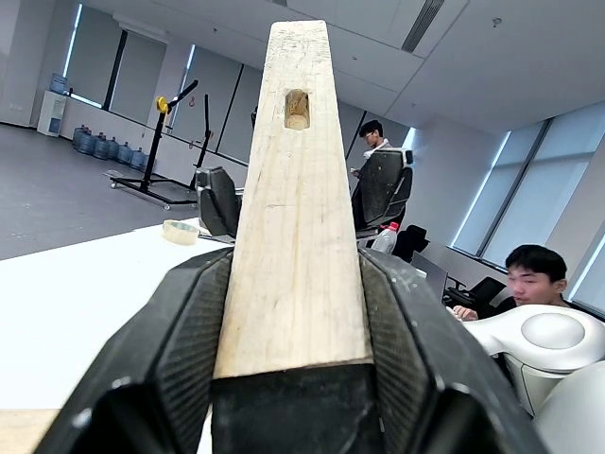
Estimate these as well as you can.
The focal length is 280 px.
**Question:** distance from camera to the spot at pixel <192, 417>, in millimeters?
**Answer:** approximately 62 mm

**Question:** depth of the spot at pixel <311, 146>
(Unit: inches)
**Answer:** approximately 4.6 in

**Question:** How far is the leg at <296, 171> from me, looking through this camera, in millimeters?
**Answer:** approximately 111 mm

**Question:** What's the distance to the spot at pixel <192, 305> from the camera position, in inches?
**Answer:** approximately 2.5 in

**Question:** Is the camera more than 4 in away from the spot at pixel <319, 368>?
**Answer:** no

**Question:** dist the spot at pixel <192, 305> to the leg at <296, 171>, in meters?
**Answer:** approximately 0.066 m

